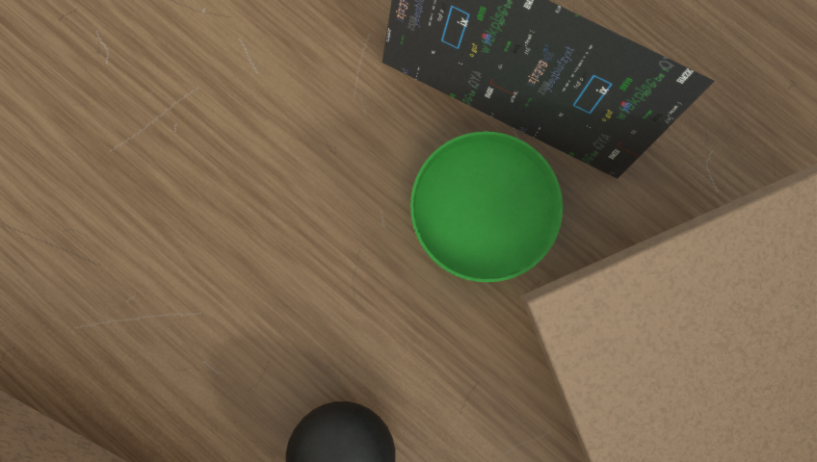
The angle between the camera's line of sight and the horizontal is 84°.
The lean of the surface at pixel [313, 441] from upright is 53°.
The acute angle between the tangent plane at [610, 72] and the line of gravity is 16°.
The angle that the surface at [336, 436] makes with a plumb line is 56°.
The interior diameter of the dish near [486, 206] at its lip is 57 mm.
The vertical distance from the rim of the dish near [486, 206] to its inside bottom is 9 mm.
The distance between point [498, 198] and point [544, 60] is 61 mm.
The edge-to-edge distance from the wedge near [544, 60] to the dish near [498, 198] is 8 mm.
